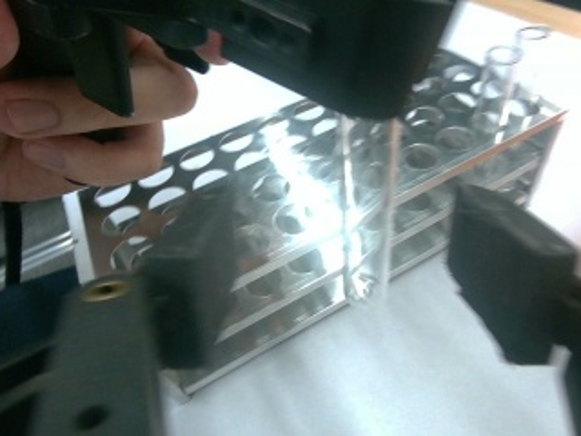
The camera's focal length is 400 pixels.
Input: Between the spot at pixel (496, 318) and the spot at pixel (157, 122), which is nearer the lens?
Output: the spot at pixel (496, 318)
Input: How much more distant than the spot at pixel (471, 266) is the spot at pixel (431, 138)?
Output: 0.108 metres
Input: need distance the spot at pixel (431, 138) to the spot at pixel (500, 104)
Output: 0.048 metres
Input: The spot at pixel (15, 286) and the spot at pixel (155, 104): which one is nearer to the camera?
Output: the spot at pixel (155, 104)
Input: How far does the spot at pixel (500, 104) lie from the point of view of this shot?
Output: 0.207 metres
